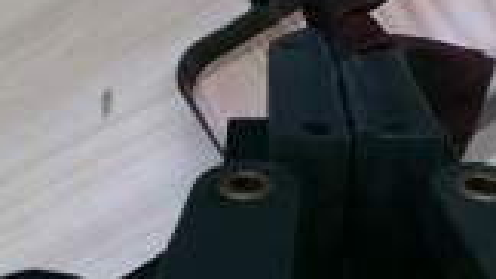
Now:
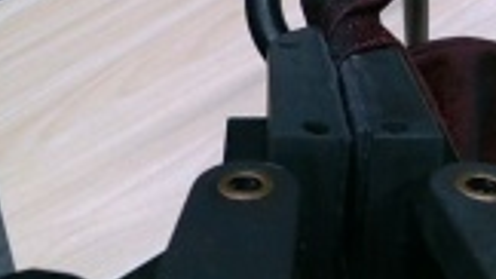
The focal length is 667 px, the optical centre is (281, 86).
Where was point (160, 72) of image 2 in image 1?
out of view
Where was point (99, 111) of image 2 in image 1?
out of view
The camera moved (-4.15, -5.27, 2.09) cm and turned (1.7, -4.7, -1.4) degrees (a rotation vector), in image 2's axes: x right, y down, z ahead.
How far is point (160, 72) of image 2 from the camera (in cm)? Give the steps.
In image 1: out of view, so can't triangulate
Depth by eye ≈ 37.1 cm
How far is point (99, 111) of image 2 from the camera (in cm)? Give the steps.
In image 1: out of view, so can't triangulate
Depth by eye ≈ 36.8 cm
